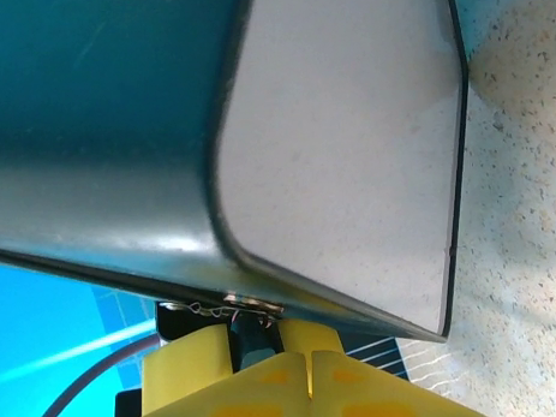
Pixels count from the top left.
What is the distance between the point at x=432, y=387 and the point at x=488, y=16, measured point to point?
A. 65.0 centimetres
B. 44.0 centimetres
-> B
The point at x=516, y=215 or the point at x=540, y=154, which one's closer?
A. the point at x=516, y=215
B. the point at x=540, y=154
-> B
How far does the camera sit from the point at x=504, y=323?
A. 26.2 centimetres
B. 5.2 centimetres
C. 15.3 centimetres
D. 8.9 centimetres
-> A
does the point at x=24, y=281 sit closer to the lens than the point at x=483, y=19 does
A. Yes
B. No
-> B
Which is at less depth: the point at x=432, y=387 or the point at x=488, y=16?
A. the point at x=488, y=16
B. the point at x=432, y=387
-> A
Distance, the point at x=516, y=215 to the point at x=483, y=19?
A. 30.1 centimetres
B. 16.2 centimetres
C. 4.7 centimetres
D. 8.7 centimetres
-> D
